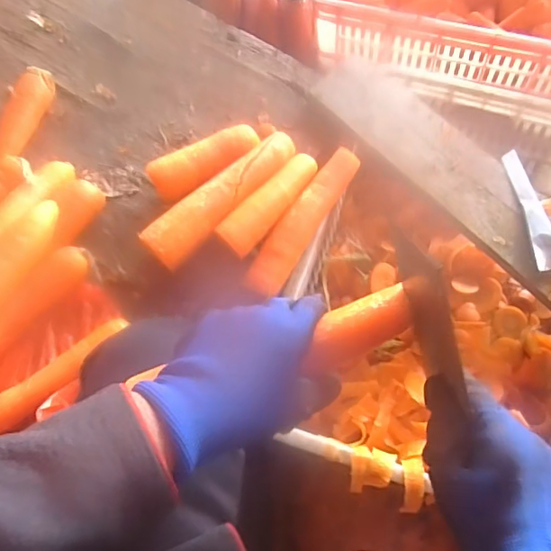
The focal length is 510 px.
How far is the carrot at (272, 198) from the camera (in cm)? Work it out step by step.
Edge pixels: (314, 158), (227, 246)
Actual span ≈ 14.7 cm
Apparent span = sqrt((314 - 227)^2 + (246 - 158)^2) = 124 px
Distance from the camera = focal length * actual span / apparent span = 510 * 14.7 / 124 = 60.5 cm
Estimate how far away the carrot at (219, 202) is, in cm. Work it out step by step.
Edge pixels: (153, 255), (287, 135)
Actual span ≈ 21.4 cm
Apparent span = sqrt((287 - 153)^2 + (255 - 135)^2) = 180 px
Distance from the camera = focal length * actual span / apparent span = 510 * 21.4 / 180 = 60.6 cm
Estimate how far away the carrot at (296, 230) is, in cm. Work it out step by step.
Edge pixels: (348, 149), (255, 291)
Actual span ≈ 20.1 cm
Apparent span = sqrt((348 - 255)^2 + (291 - 149)^2) = 170 px
Distance from the camera = focal length * actual span / apparent span = 510 * 20.1 / 170 = 60.3 cm
